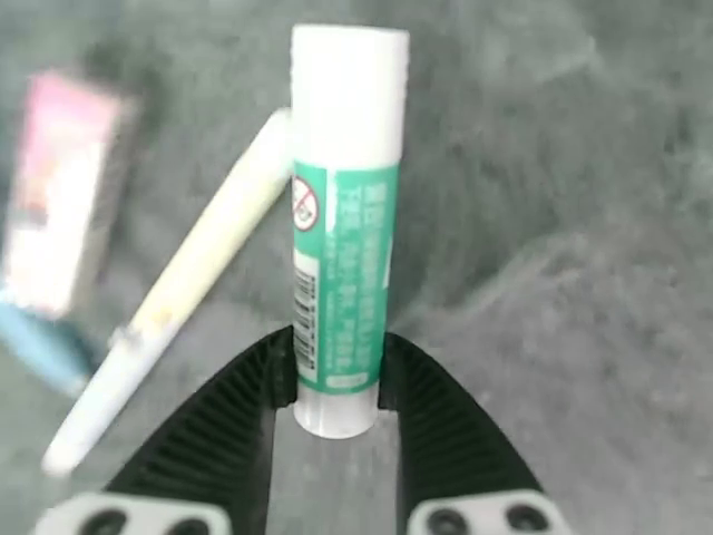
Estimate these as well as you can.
[INFO] the green label span across (millimeters): 20
[INFO] Euclidean the green label at (343, 212)–the pink eraser at (61, 191) (millimeters): 68
